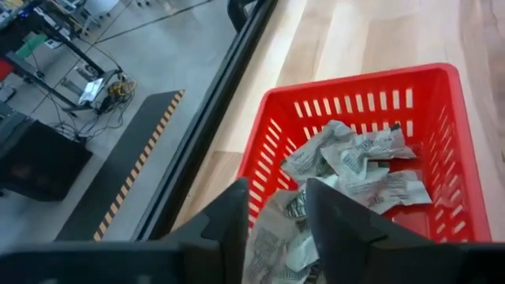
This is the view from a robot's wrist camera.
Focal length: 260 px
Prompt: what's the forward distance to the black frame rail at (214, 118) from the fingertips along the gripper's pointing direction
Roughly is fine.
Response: 172 millimeters or so.

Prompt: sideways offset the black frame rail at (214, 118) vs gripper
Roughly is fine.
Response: Roughly 54 millimeters left for the black frame rail at (214, 118).

